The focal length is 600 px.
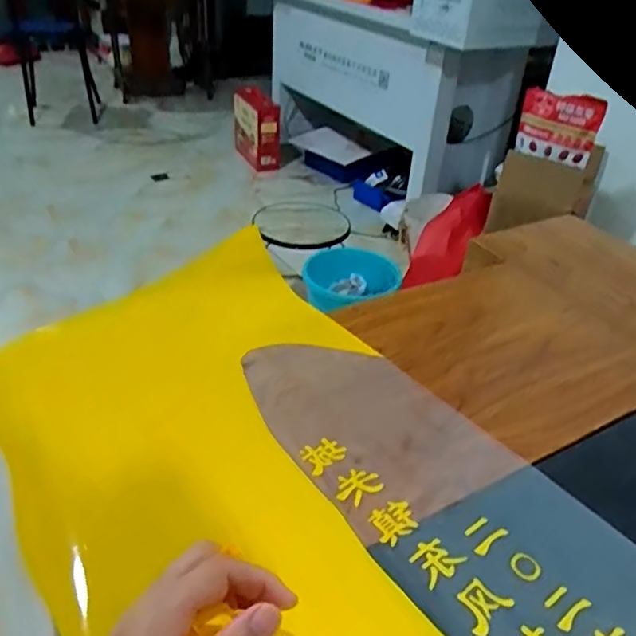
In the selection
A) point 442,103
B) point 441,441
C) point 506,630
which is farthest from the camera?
point 442,103

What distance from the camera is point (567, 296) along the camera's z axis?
2.276 feet

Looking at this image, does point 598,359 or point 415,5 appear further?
point 415,5

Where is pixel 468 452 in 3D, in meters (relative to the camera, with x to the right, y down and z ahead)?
(0.121, 0.108, 0.481)

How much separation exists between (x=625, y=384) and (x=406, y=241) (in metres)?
1.45

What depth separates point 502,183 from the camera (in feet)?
5.18

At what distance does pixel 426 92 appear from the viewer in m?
2.12

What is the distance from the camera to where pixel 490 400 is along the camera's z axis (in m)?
0.53

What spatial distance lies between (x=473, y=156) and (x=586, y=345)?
1915 millimetres

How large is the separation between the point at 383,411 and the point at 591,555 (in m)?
0.19

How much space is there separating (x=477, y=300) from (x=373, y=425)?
0.790 feet

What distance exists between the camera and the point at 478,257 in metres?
0.79

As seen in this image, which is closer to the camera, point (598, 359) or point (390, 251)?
point (598, 359)

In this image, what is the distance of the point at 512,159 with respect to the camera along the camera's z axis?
1551 mm

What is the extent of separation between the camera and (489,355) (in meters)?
0.59

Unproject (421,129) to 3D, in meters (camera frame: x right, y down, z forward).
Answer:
(0.381, -0.695, 2.205)

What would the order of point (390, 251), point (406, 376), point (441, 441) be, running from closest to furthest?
1. point (441, 441)
2. point (406, 376)
3. point (390, 251)

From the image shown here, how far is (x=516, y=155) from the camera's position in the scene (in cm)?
154.3

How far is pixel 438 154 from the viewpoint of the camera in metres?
2.22

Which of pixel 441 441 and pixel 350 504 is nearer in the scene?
pixel 350 504

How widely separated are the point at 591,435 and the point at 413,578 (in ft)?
0.72

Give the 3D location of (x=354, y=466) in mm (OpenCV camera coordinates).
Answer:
(28, 114, 460)

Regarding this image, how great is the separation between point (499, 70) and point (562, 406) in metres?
1.90
